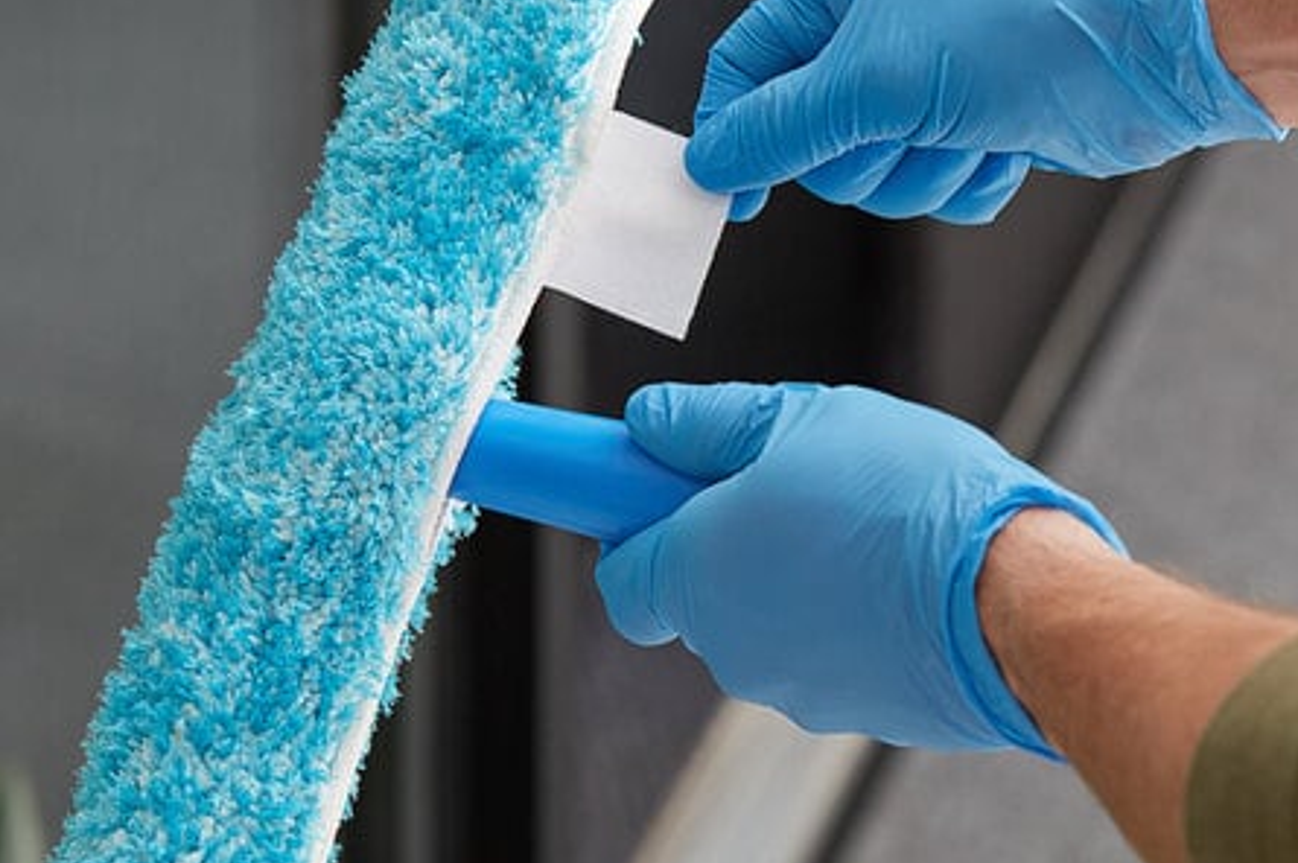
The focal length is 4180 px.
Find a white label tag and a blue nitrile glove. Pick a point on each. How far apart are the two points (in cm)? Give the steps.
White label tag: at (640, 228), depth ~ 98.0 cm
Blue nitrile glove: at (972, 65), depth ~ 101.2 cm
Gap across the image ~ 9.1 cm
Depth gap = 101.2 - 98.0 = 3.2 cm
Distance = sqrt(gap across the image**2 + depth gap**2) = sqrt(9.1**2 + 3.2**2) = 9.6 cm
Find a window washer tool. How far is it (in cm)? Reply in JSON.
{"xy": [333, 485], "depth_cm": 91.2}
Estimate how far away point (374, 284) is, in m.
0.92
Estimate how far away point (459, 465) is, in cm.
94.5
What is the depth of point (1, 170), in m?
1.26
